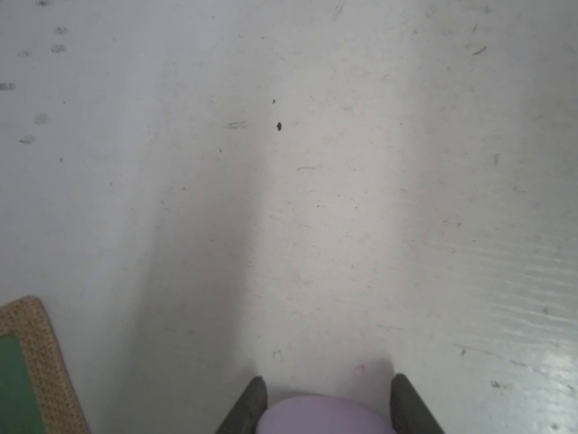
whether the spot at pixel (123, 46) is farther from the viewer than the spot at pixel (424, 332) Yes
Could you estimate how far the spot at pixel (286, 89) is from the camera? 12.9 cm
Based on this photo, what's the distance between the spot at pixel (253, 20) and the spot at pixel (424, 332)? 15.5 cm
